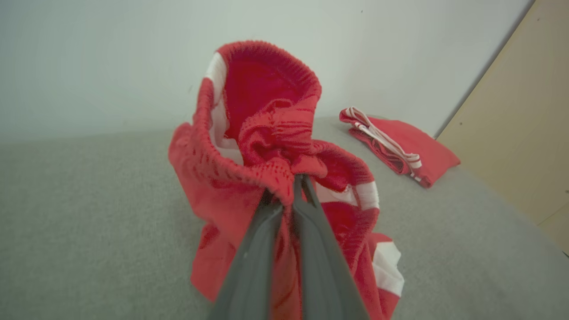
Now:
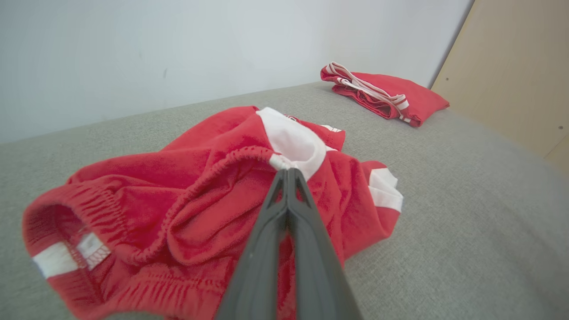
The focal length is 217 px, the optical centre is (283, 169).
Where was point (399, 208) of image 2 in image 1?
[399, 292]
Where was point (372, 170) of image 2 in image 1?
[378, 244]
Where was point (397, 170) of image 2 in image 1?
[401, 237]
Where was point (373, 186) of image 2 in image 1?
[376, 263]
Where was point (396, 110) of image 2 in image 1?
[409, 167]
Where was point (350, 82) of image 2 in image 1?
[367, 128]
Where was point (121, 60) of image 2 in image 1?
[151, 69]
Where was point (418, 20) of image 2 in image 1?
[442, 69]
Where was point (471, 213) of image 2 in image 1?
[467, 294]
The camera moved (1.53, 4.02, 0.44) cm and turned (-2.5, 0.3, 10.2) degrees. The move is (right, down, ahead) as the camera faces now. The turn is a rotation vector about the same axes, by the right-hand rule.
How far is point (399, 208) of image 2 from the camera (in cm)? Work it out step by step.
Same point in image 1: (399, 292)
Lens distortion: small
Without the rotation = (399, 292) rotated by (2.5, -0.3, -10.2) degrees = (414, 258)
Disparity in y = 258 - 208 = 50 px
Pixels from centre = 258 - 169 = 89 px
Depth = (focal length × move down - pixels from centre × move ahead) / disparity = (217 × 4.02 - 89 × 0.44) / 50 = (872.34 - 39.16) / 50 = 833.18 / 50 = 16.7 cm
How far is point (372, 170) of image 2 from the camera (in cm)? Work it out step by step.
Same point in image 1: (378, 244)
Lens distortion: small
Without the rotation = (378, 244) rotated by (2.5, -0.3, -10.2) degrees = (386, 216)
Disparity in y = 216 - 170 = 46 px
Pixels from centre = 216 - 169 = 47 px
Depth = (focal length × move down - pixels from centre × move ahead) / disparity = (217 × 4.02 - 47 × 0.44) / 46 = (872.34 - 20.68) / 46 = 851.66 / 46 = 18.5 cm
